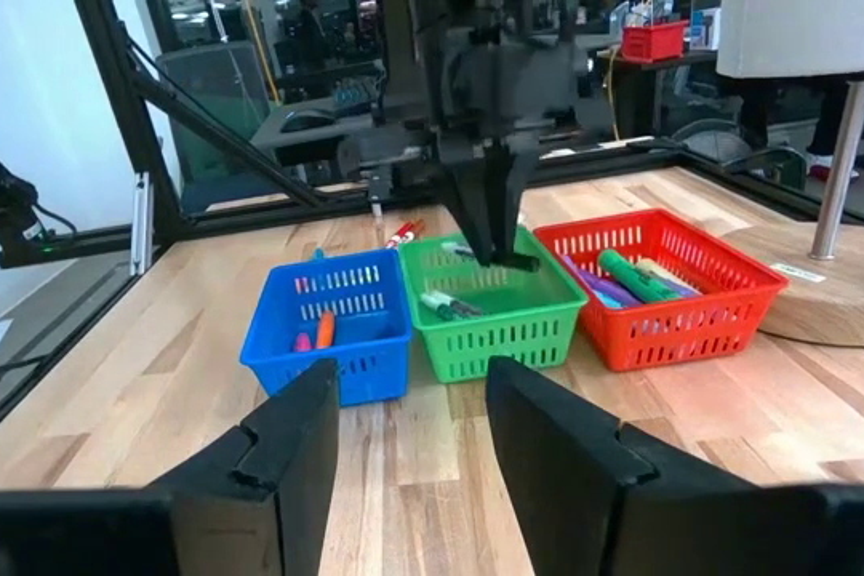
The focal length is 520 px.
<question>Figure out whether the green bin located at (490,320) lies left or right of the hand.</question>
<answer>right</answer>
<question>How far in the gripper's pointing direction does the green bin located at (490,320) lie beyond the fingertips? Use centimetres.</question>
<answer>20.2</answer>
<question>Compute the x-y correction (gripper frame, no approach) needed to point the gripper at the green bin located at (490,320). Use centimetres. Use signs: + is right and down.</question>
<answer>(6.8, 7.7)</answer>
